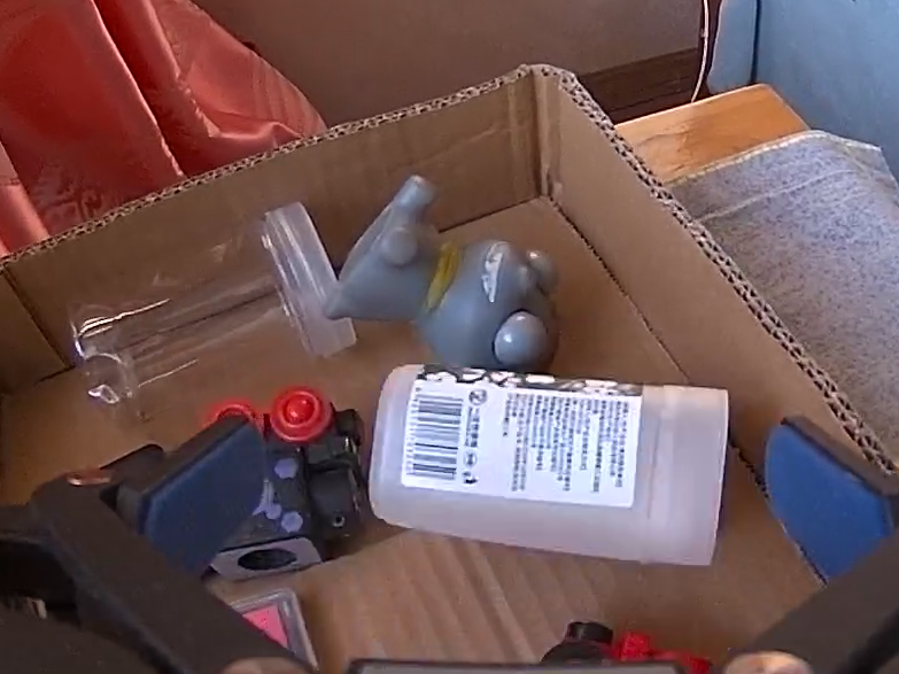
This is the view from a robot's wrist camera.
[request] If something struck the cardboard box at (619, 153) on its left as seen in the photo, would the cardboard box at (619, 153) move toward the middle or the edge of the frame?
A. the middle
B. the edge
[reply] B
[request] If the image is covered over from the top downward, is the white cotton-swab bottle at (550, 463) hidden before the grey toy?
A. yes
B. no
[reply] B
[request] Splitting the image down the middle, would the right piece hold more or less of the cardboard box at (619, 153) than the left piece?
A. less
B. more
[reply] B
